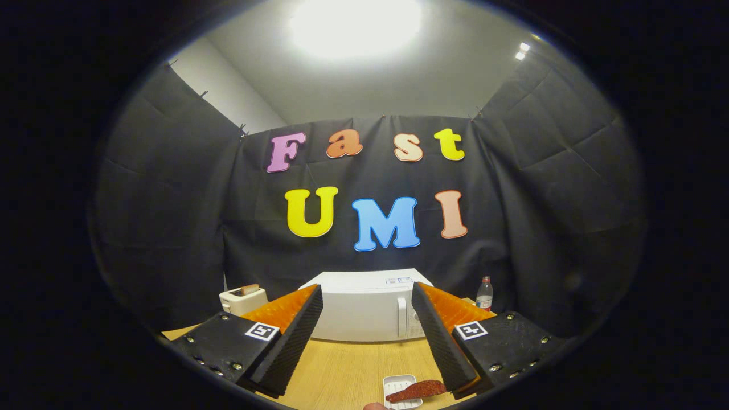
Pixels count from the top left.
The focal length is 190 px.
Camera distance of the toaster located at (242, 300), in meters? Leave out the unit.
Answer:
0.465
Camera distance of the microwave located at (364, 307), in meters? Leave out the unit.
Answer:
0.444
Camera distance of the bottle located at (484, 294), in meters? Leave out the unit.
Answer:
0.466
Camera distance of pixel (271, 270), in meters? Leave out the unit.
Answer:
0.849
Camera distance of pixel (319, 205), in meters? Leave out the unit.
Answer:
0.960
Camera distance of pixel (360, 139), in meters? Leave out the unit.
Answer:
1.074
